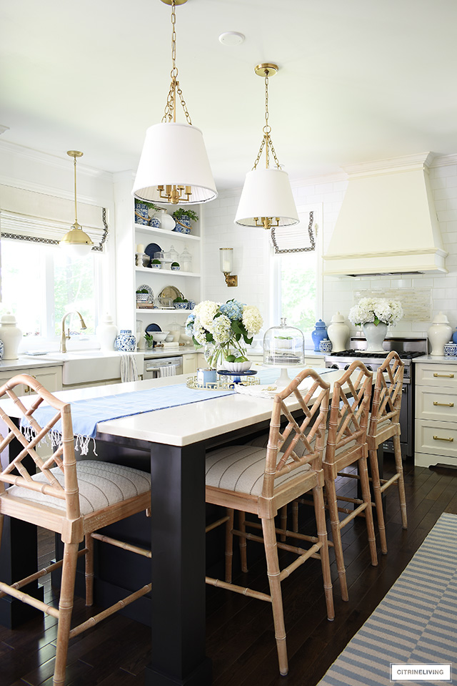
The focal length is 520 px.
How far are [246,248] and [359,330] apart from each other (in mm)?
1662

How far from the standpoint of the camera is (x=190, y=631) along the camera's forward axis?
1694mm

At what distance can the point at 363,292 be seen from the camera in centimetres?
531

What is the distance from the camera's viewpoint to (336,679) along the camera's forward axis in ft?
5.79

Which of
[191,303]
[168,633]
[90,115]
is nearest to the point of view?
[168,633]

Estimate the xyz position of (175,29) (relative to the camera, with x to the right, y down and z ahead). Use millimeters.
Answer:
(-279, -1640, 2725)

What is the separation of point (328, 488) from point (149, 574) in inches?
33.5

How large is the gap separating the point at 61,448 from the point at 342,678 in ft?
4.03

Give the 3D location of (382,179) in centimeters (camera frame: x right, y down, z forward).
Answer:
(146, -155, 492)

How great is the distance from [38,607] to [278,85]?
3.18 m

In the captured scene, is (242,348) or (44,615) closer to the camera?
(44,615)

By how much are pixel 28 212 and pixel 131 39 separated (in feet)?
7.13

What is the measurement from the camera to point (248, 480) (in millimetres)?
1972

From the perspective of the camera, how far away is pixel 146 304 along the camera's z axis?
5562mm

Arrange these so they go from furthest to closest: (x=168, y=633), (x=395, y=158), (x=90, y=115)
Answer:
1. (x=395, y=158)
2. (x=90, y=115)
3. (x=168, y=633)

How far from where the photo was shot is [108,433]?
180 centimetres

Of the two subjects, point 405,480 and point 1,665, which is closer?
point 1,665

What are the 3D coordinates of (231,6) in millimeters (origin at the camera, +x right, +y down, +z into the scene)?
(16, -1627, 2514)

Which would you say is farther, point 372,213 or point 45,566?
point 372,213

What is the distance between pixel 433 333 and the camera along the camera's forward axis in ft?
15.5

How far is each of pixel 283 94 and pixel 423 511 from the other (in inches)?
115

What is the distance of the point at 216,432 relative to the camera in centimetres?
176

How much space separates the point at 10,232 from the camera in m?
4.41
